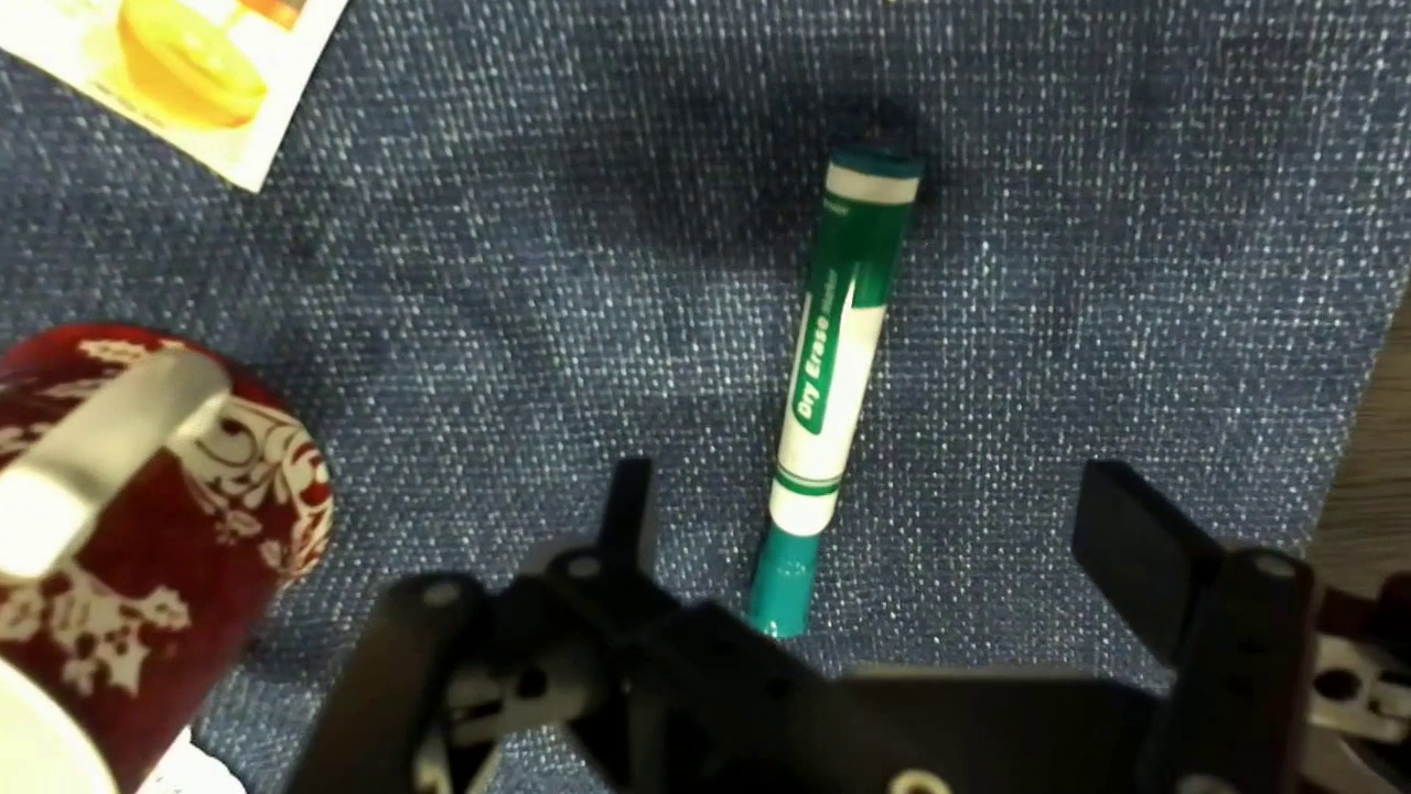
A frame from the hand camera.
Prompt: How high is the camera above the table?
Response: about 184 mm

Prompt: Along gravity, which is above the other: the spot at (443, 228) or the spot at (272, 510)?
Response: the spot at (272, 510)

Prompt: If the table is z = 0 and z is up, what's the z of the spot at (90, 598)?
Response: about 72 mm

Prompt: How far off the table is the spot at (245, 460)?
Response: about 22 mm

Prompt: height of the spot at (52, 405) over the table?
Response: about 35 mm

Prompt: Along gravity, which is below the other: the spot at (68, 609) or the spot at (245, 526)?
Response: the spot at (245, 526)

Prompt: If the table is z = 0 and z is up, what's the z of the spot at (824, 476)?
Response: about 15 mm

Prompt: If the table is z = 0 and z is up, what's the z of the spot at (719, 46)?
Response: about 0 mm

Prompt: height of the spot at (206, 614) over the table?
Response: about 56 mm

